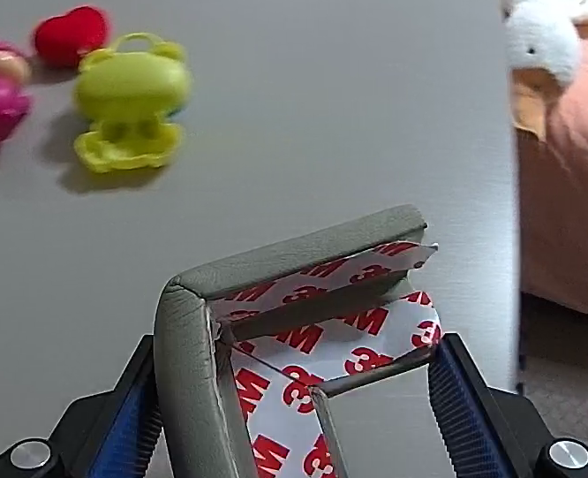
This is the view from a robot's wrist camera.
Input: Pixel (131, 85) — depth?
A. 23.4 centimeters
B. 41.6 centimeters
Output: A. 23.4 centimeters
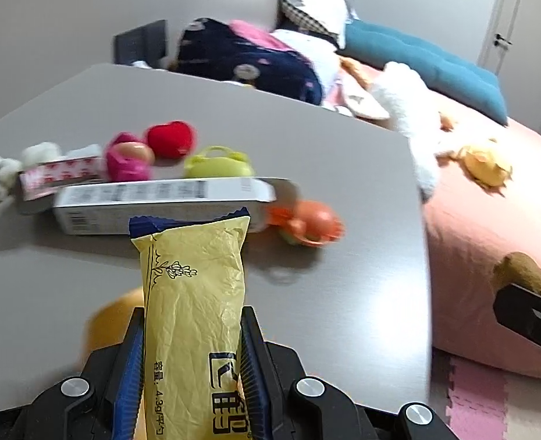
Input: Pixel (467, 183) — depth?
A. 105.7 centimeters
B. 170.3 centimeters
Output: A. 105.7 centimeters
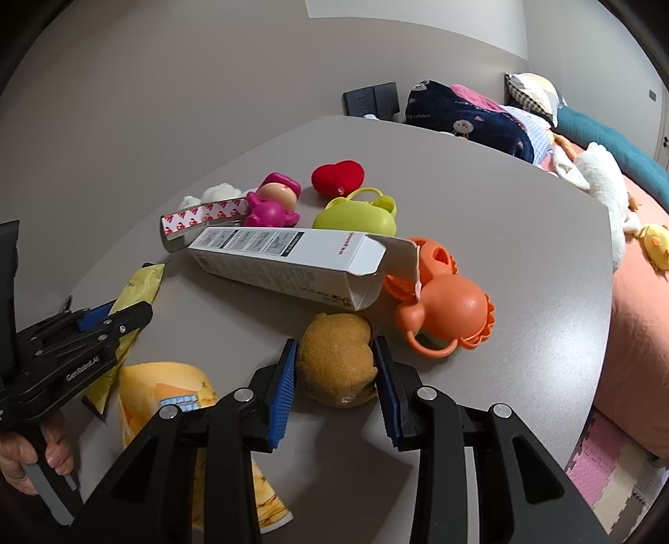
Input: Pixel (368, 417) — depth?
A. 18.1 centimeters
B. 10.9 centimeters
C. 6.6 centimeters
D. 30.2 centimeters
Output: B. 10.9 centimeters
